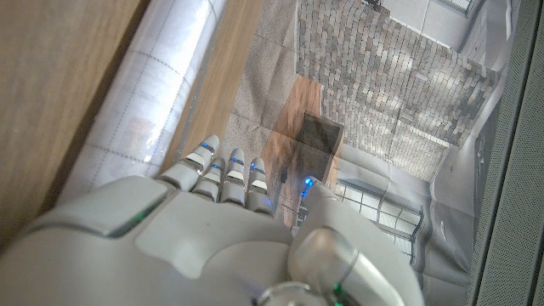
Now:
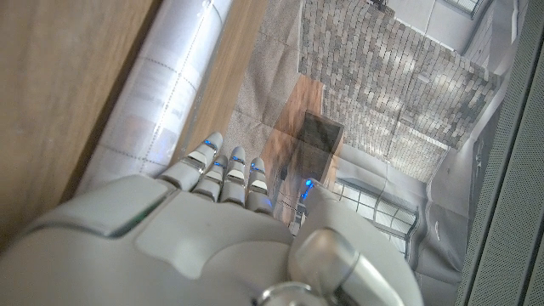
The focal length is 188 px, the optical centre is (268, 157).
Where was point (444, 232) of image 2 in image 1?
[449, 232]
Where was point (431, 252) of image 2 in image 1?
[438, 253]
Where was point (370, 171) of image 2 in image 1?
[372, 171]
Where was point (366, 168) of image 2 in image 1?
[368, 169]
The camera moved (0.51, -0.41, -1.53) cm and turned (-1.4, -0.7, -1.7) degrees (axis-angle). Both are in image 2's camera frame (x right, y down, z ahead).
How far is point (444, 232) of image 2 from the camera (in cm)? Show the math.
Same point in image 1: (449, 232)
Lens distortion: small, but non-square pixels can throw off triangulation
Depth by eye: about 59.4 cm
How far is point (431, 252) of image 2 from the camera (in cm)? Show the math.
Same point in image 1: (438, 253)
Lens distortion: small, but non-square pixels can throw off triangulation
Depth by eye: about 58.9 cm
